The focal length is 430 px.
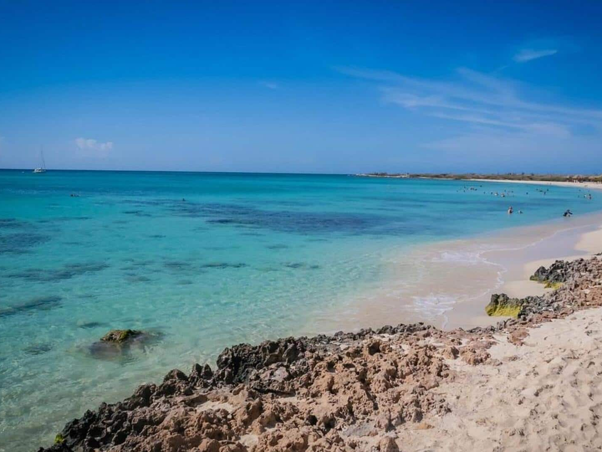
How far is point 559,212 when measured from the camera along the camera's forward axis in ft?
112

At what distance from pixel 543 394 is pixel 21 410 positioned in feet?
22.1

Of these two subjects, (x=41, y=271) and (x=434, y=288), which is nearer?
(x=434, y=288)

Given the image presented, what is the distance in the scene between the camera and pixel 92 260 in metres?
15.5

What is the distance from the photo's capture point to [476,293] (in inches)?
432

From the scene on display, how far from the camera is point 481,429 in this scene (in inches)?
167

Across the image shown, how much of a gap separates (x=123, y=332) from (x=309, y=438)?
18.1 ft

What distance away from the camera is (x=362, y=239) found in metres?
20.6

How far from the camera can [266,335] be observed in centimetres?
877

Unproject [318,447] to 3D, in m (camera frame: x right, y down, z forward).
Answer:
(0.17, 2.10, 4.10)

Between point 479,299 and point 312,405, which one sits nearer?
point 312,405

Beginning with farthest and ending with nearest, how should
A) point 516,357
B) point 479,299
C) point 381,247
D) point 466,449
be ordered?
point 381,247 > point 479,299 > point 516,357 > point 466,449

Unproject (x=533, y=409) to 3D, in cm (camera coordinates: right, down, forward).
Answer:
(250, 196, 447)

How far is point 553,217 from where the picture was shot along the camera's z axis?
100 feet

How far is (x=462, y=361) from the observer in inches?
226

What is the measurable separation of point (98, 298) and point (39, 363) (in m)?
3.66

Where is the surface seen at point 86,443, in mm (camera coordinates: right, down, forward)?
(-2211, 2249, 4671)

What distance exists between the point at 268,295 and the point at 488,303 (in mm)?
5470

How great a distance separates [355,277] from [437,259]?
4007 millimetres

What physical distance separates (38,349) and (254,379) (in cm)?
485

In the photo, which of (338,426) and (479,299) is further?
(479,299)

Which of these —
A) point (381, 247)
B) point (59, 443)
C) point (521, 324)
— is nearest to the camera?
point (59, 443)

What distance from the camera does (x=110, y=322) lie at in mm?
9556
